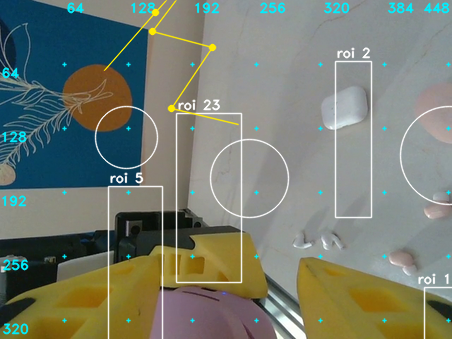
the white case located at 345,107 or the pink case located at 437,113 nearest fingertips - the pink case
